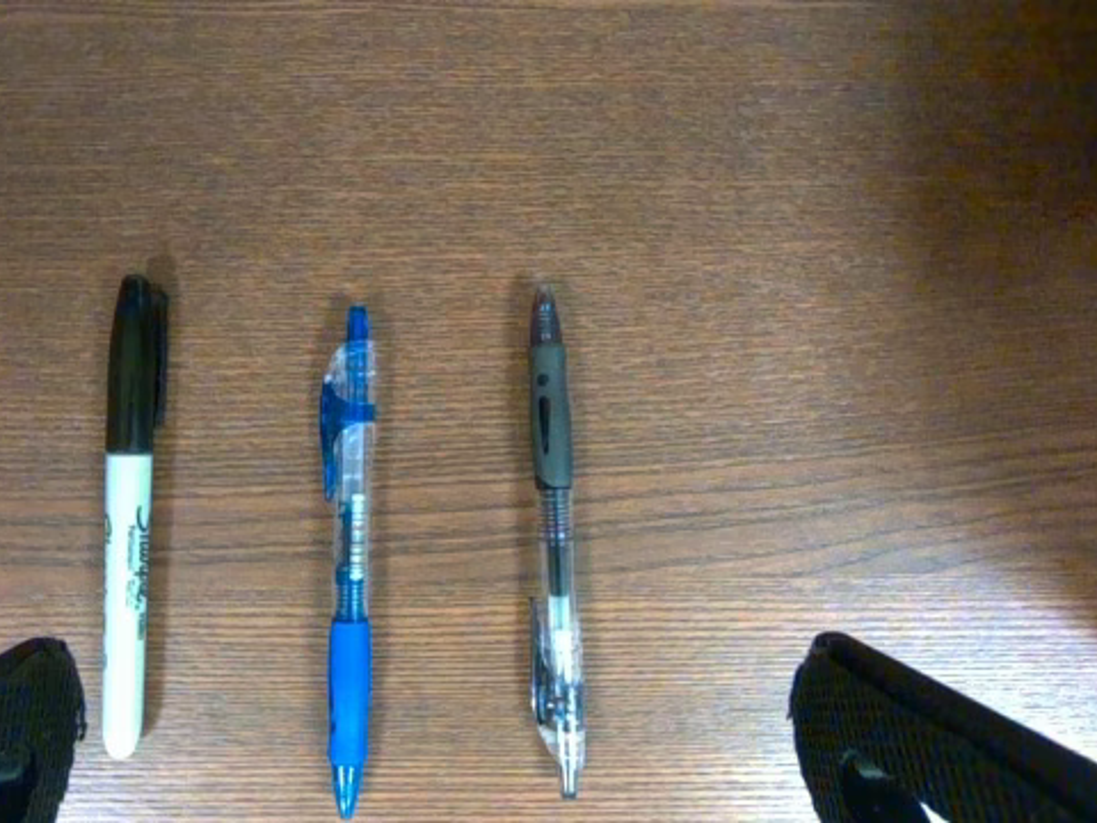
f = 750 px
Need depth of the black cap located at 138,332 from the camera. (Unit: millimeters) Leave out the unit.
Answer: 207
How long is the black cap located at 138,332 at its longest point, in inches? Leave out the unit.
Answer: 2.0
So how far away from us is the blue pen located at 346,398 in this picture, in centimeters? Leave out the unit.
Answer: 20.9
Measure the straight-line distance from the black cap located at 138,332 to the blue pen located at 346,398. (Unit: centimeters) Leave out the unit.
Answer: 6.1
